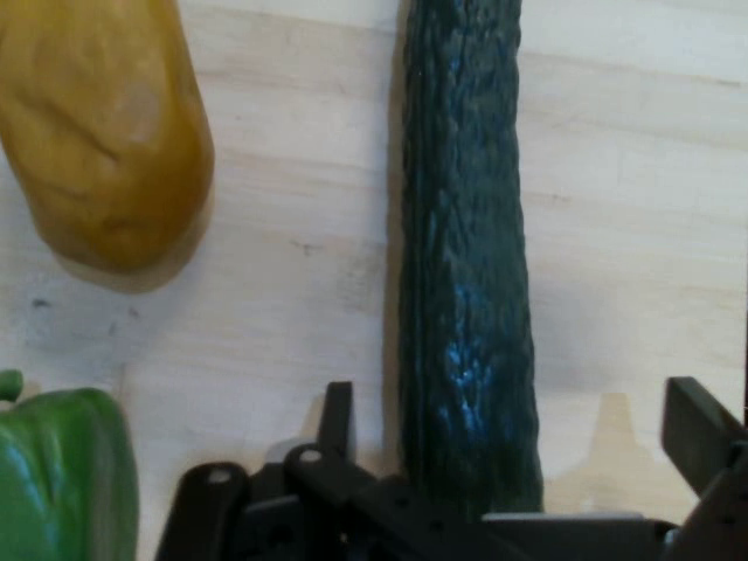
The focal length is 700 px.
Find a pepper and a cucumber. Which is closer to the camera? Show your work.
Pepper: pixel (68, 473), depth ≈ 15.8 cm
Cucumber: pixel (469, 411), depth ≈ 18.3 cm
Comparison: 15.8 < 18.3
Answer: pepper
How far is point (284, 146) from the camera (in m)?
0.230
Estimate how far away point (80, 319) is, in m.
0.218
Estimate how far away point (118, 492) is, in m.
0.187
